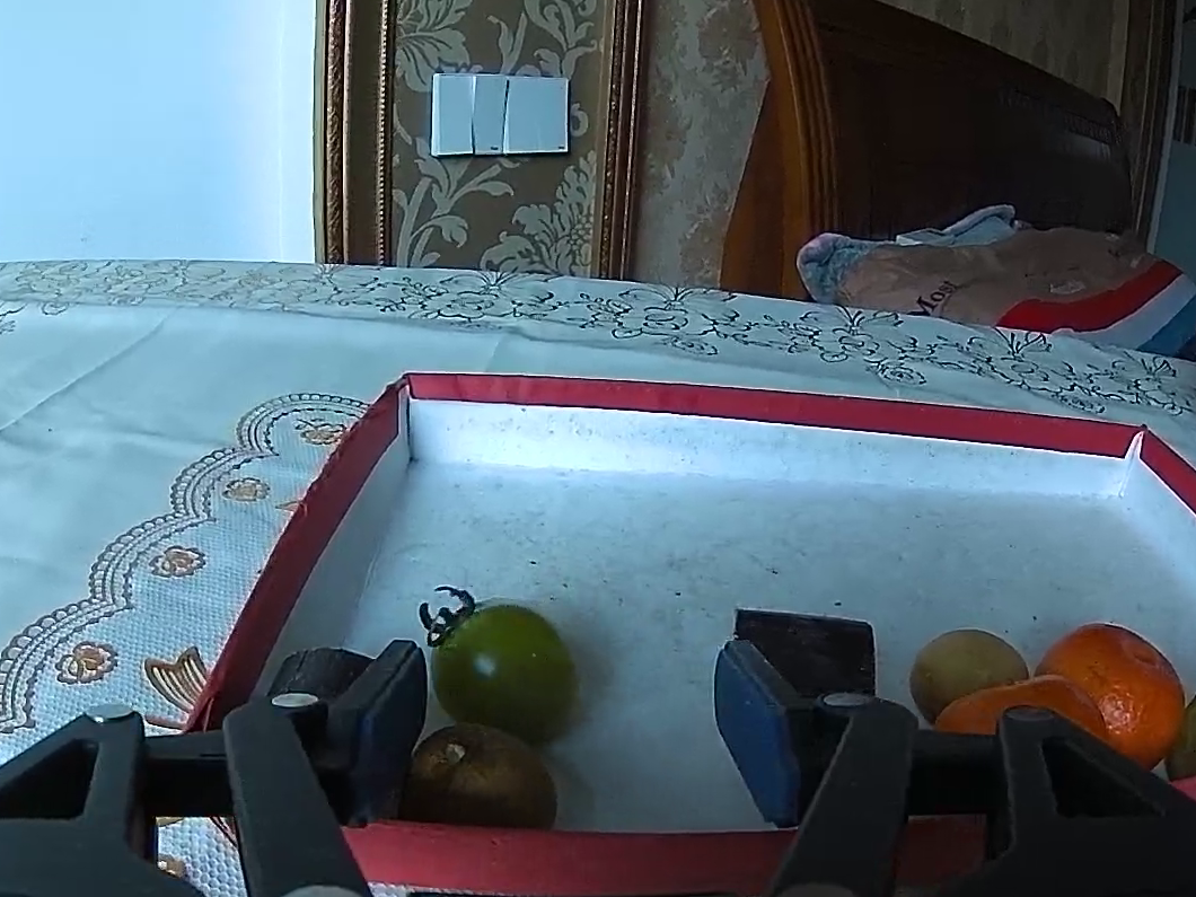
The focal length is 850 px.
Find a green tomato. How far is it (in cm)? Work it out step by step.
Pixel: (502, 670)
Opposite edges: (429, 644), (576, 690)
Apparent size = √((576 - 429)² + (690 - 644)²) = 154 px
Actual size ≈ 3.4 cm
Distance = focal length × actual size / apparent size = 850 × 3.4 / 154 = 18.8 cm
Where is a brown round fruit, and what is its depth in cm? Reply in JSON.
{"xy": [966, 660], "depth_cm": 18.6}
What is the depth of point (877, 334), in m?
0.51
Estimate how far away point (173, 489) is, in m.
0.28
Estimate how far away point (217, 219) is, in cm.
76.4
